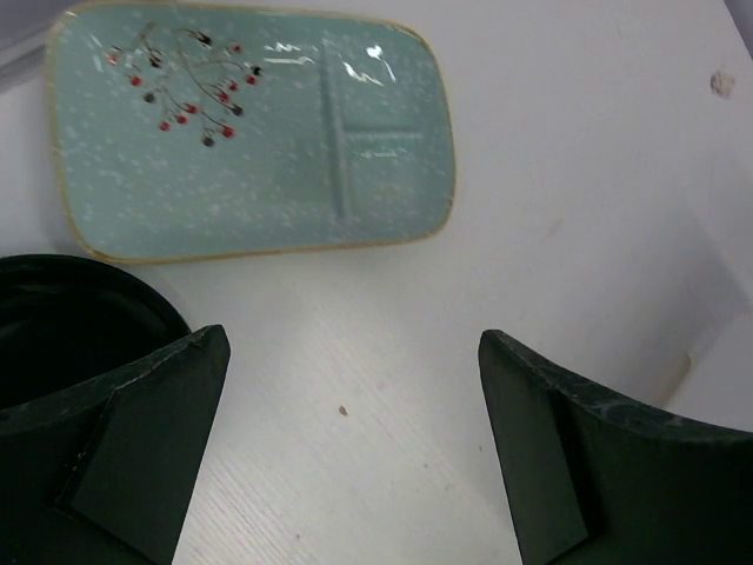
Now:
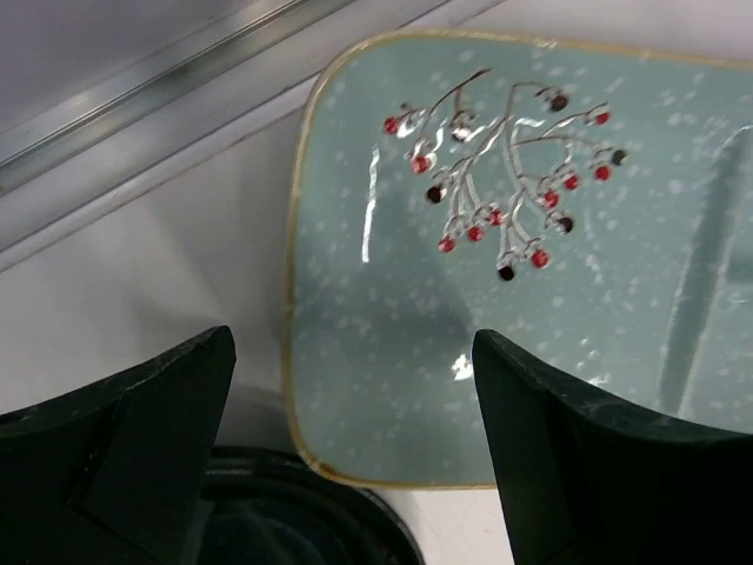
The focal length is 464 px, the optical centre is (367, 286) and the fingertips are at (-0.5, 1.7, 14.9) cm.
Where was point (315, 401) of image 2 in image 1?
[87, 215]
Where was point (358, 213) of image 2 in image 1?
[100, 108]
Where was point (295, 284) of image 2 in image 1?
[59, 138]
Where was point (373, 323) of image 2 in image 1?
[125, 175]
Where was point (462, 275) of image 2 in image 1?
[179, 144]
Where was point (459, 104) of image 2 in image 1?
[148, 45]
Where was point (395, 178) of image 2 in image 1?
[121, 89]
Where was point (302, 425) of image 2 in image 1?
[78, 226]
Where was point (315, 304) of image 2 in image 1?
[77, 154]
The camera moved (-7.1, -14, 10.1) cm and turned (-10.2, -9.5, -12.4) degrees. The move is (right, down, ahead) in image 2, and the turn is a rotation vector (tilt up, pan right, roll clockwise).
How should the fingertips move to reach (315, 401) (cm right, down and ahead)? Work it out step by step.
Match in image 1: (87, 215)
Lens distortion: small
Corrected for the turn = (87, 215) rotated by (10.2, 9.5, 12.4) degrees = (200, 87)
Disparity in y = 87 - 401 = -314 px
Pixels from centre = 87 - 286 = -199 px
Depth = (focal length × move down - pixels from centre × move ahead) / disparity = (464 × (-14) - (-199) × 10.1) / (-314) = (-6496 - (-2009.9)) / (-314) = -4486.1 / (-314) = 14.3 cm
Right of the camera = (x - centre x) × depth / focal length = (315 - 367) × 14.3 / 464 = -1.6 cm
Down from the camera = (y - centre y) × depth / focal length = (401 - 286) × 14.3 / 464 = 3.5 cm
From the fingertips = (right, down, depth) - fingertips = (-1.6, 3.5, 14.3) - (-0.5, 1.7, 14.9) = (-1.1, 1.8, -0.6) cm
Between the fingers? yes
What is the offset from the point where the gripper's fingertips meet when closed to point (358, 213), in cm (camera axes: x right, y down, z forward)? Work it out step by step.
Match in image 1: (100, 108)
Lens distortion: small
Corrected for the turn = (100, 108) rotated by (10.2, 9.5, 12.4) degrees = (227, -25)
Disparity in y = -25 - 213 = -238 px
Pixels from centre = -25 - 286 = -311 px
Depth = (focal length × move down - pixels from centre × move ahead) / disparity = (464 × (-14) - (-311) × 10.1) / (-238) = (-6496 - (-3141.1)) / (-238) = -3354.9 / (-238) = 14.1 cm
Right of the camera = (x - centre x) × depth / focal length = (358 - 367) × 14.1 / 464 = -0.3 cm
Down from the camera = (y - centre y) × depth / focal length = (213 - 286) × 14.1 / 464 = -2.2 cm
From the fingertips = (right, down, depth) - fingertips = (-0.3, -2.2, 14.1) - (-0.5, 1.7, 14.9) = (0.2, -3.9, -0.8) cm
Between the fingers? no
